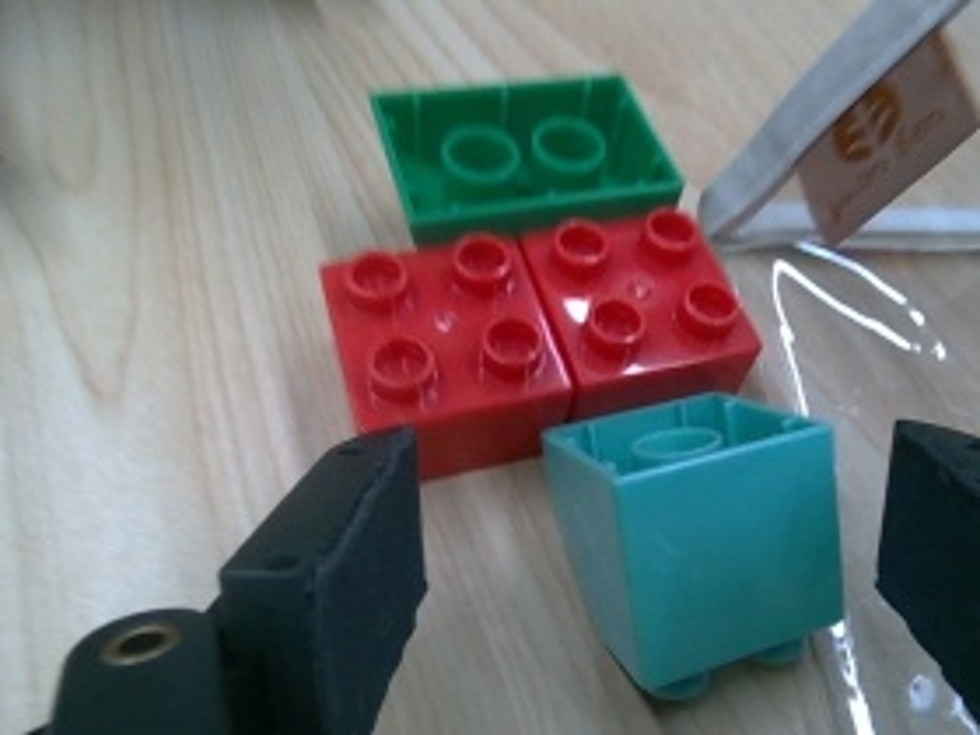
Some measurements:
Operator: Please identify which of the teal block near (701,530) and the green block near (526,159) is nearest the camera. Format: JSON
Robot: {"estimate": "teal block"}
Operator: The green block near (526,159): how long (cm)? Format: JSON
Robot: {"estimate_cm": 4.5}
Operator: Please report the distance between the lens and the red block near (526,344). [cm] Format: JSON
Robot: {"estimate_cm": 11.4}
